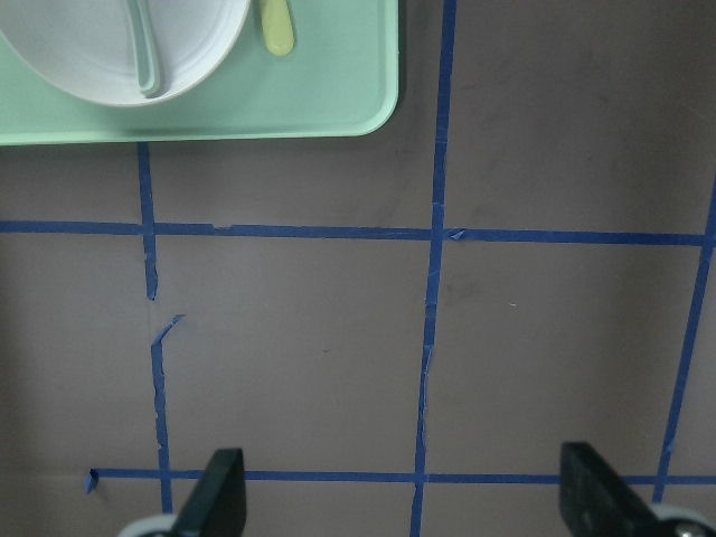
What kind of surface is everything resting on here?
A brownish-grey surface with blue tape lines
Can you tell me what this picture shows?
A gripper hovers over a brownish-grey surface marked with a grid of blue tape, with a pale green tray at the upper left holding a round white dish, a pale green handle and a yellow handle.
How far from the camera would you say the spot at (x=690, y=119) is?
41.9 centimeters
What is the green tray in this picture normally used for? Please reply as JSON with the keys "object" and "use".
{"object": "green tray", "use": "holding or carrying items such as dishes and utensils"}
